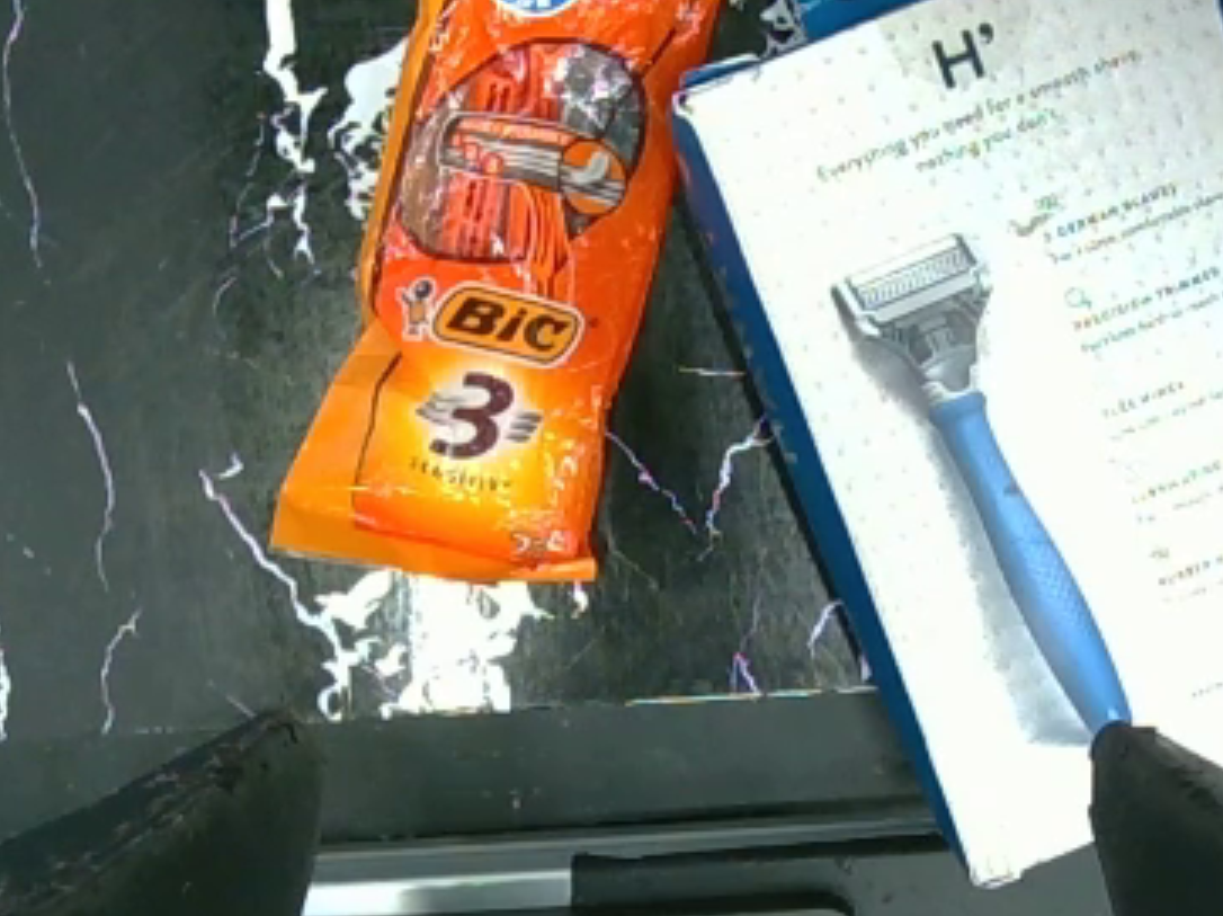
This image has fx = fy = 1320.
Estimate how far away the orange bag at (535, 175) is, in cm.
28.7
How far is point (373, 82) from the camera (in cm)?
29.9
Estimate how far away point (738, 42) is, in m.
0.300
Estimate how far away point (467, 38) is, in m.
0.273
